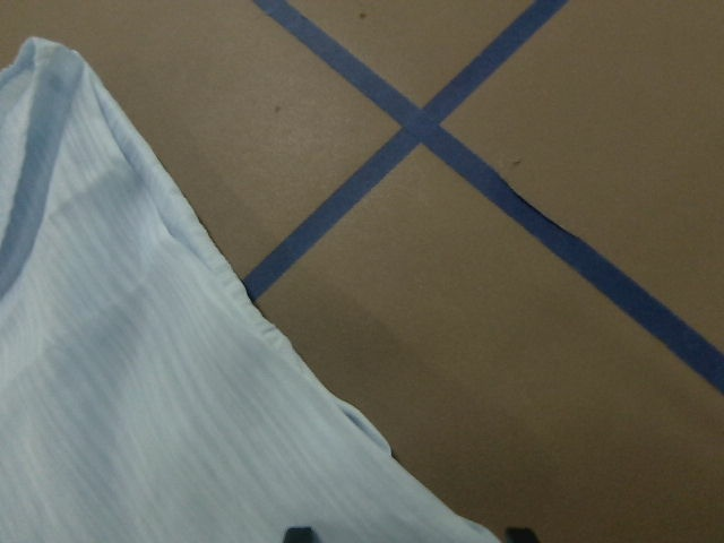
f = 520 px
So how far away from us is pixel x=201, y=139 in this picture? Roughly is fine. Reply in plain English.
About 22 cm.
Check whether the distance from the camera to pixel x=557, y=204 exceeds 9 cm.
yes
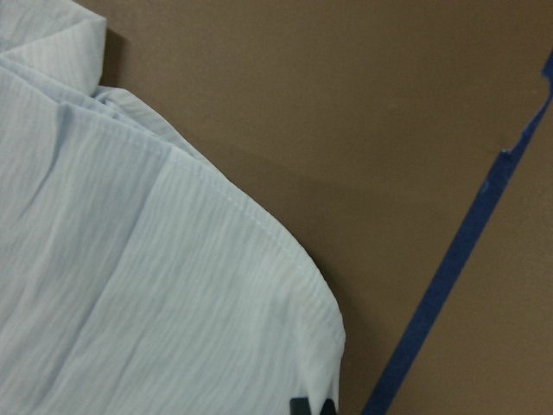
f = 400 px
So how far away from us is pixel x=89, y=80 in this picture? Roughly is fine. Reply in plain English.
About 20 cm.
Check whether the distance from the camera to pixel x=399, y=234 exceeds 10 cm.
yes
